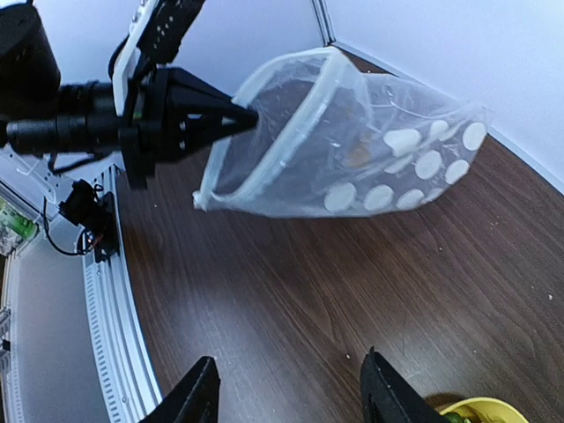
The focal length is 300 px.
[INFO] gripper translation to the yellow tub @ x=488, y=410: right 19.0 cm, then down 16.5 cm, then forward 3.9 cm
